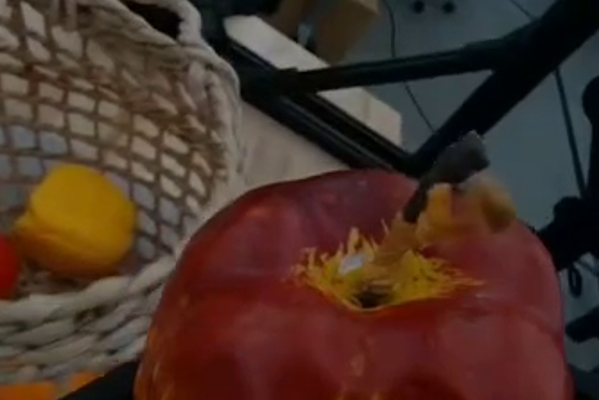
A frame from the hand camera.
Question: Tell me how wide the fruit at (x=78, y=221) is.
Answer: about 7.7 centimetres

Question: Distance of the fruit at (x=78, y=221) from the lens?
Answer: about 40.8 centimetres

